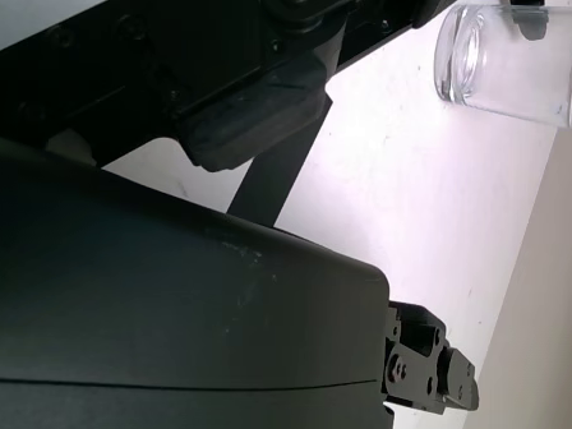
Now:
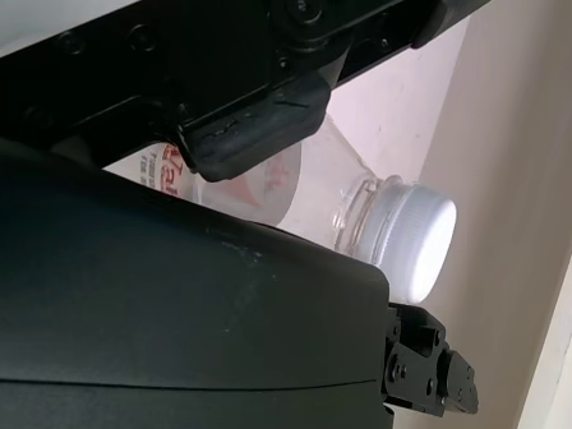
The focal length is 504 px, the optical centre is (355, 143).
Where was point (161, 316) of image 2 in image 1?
on the gripper
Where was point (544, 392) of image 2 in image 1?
out of view
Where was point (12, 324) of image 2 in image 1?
on the gripper
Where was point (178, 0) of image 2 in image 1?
on the gripper
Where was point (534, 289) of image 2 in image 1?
out of view
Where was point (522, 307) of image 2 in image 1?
out of view
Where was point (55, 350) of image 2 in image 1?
on the gripper
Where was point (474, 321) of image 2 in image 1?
out of view
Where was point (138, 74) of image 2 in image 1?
on the gripper
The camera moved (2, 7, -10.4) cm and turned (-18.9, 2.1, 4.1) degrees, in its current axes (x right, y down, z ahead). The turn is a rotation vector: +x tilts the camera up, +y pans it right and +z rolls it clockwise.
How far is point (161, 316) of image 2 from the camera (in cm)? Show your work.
Match in image 1: it moves with the camera, so can't triangulate
Estimated depth ≈ 6.1 cm
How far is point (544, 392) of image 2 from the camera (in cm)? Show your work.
Match in image 1: out of view, so can't triangulate
Estimated depth ≈ 77.1 cm
